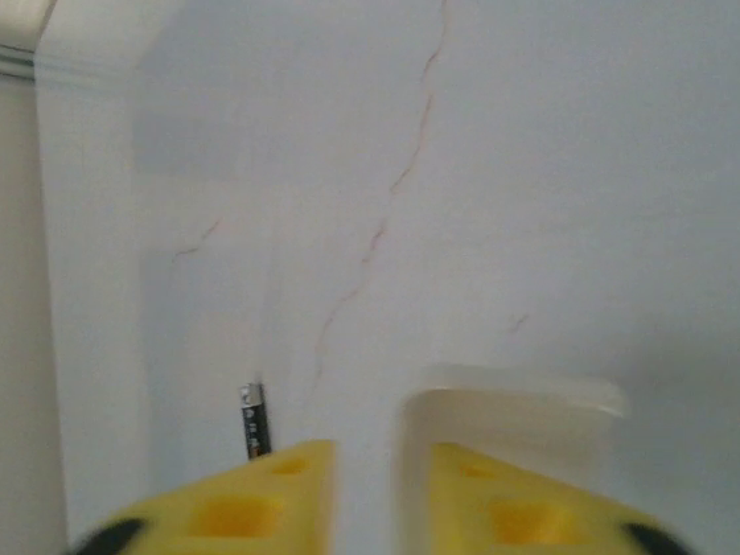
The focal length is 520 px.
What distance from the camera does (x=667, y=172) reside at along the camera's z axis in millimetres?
106

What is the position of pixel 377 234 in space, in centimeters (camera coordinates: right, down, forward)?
(0.3, -1.4, 17.5)

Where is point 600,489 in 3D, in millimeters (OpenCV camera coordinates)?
(54, 49, 119)

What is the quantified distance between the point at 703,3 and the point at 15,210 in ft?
2.49

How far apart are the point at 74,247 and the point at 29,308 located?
0.21 meters

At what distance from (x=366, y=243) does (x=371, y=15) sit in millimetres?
76

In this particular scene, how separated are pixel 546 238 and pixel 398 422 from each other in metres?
0.08

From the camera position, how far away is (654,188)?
4.26 inches

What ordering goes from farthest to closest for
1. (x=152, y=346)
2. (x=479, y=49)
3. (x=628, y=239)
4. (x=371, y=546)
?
(x=152, y=346)
(x=371, y=546)
(x=479, y=49)
(x=628, y=239)

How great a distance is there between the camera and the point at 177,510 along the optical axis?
6.6cm

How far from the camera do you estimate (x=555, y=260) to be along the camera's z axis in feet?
0.41

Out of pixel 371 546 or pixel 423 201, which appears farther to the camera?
pixel 371 546

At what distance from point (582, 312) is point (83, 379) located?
0.53 m

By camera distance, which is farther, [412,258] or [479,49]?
[412,258]

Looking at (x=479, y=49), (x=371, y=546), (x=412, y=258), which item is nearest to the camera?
(x=479, y=49)

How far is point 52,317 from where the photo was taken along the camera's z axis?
0.63 m

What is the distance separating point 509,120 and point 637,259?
0.05 meters

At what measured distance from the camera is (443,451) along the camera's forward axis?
0.08 m

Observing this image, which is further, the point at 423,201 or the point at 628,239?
the point at 423,201

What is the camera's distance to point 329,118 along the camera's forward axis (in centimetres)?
19.2

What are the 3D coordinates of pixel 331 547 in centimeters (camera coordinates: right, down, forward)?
(-1.5, 10.7, 20.4)

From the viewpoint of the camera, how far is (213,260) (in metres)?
0.27

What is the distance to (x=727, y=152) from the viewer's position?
0.321 ft
